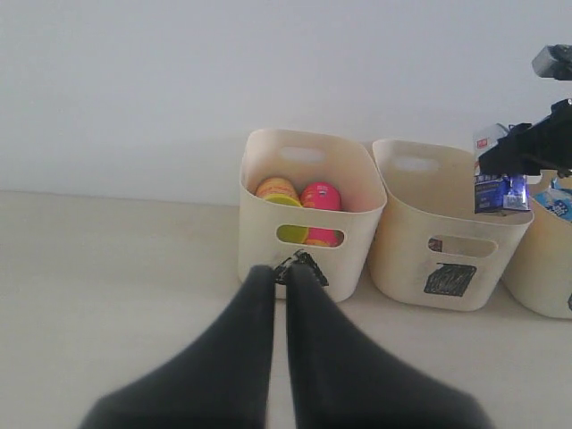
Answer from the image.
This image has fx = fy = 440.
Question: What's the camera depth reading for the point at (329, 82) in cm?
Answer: 65.3 cm.

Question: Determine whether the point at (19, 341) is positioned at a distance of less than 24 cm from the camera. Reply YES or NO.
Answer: NO.

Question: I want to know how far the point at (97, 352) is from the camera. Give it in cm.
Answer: 45.3 cm.

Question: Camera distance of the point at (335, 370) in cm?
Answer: 6.7 cm.

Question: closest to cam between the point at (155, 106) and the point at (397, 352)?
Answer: The point at (397, 352).

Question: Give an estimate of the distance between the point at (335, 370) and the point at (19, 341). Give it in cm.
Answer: 49.0 cm.

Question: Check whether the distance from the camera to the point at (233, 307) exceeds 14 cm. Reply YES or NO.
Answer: NO.

